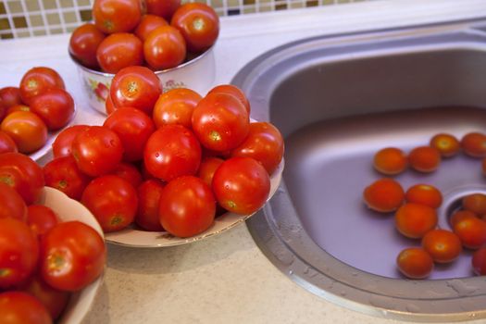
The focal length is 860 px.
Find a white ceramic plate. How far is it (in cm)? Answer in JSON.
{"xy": [173, 241], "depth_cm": 82.6}
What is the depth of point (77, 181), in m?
0.852
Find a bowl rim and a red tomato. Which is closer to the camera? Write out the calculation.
Bowl rim: at (155, 71), depth ≈ 102.0 cm
Red tomato: at (71, 255), depth ≈ 71.0 cm
Depths: 71.0 < 102.0
Closer to the camera: red tomato
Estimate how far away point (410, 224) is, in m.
1.097
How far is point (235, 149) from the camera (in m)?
0.875
